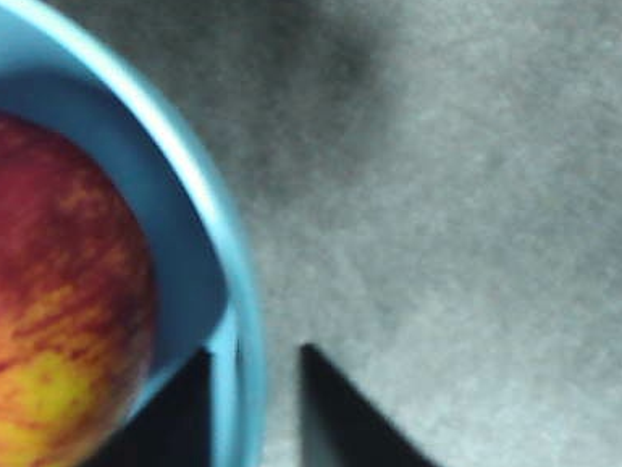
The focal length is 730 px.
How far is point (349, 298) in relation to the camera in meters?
0.151

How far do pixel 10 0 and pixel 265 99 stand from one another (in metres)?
0.063

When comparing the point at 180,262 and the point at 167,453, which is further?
the point at 180,262

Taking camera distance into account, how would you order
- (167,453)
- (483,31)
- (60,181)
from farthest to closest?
(483,31) > (60,181) > (167,453)

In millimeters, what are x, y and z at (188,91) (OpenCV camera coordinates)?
(-25, -29, 145)

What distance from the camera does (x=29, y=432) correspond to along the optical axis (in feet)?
0.322

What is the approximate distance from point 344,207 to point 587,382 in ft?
0.190

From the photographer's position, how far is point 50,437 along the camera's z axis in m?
0.101

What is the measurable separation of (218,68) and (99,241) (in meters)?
0.049

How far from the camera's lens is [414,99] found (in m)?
0.141

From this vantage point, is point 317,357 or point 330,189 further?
point 330,189

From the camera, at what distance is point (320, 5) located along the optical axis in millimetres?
139

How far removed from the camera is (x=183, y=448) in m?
0.091

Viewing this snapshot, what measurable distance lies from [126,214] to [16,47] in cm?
3.5

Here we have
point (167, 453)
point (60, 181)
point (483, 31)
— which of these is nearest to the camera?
point (167, 453)

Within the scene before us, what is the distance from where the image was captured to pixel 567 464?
0.503ft

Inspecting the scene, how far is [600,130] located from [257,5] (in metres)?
0.068

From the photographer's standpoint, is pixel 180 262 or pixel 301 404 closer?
pixel 301 404

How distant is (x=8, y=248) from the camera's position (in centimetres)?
9.7

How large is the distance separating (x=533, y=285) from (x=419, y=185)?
2.9 centimetres

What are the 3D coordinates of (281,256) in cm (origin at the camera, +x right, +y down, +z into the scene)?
(-0.6, 0.5, 15.1)

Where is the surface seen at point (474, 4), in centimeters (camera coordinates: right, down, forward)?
(3.0, -4.2, 13.6)

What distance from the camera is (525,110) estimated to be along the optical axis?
139 millimetres
